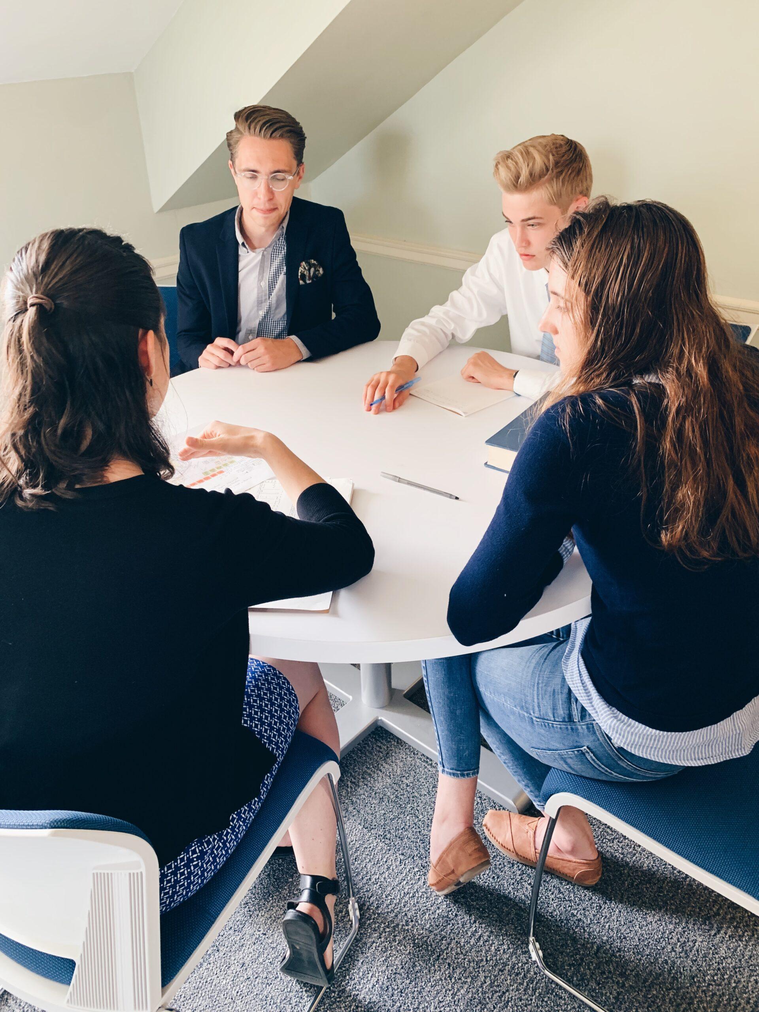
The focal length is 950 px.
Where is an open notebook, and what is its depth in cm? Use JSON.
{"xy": [288, 508], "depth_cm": 153.4}
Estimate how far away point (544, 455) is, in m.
1.220
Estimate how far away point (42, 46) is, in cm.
248.0
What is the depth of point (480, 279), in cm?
228.2
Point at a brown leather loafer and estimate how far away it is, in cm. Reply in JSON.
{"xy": [525, 851], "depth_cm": 175.8}
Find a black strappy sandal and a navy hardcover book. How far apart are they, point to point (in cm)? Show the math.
Black strappy sandal: pixel (309, 933), depth ≈ 152.6 cm
Navy hardcover book: pixel (509, 440), depth ≈ 169.9 cm
Offset across the image ≈ 87.6 cm
Depth offset = 169.9 − 152.6 = 17.3 cm
Distance = √(offset across the image² + depth offset²) = √(87.6² + 17.3²) = 89.3 cm
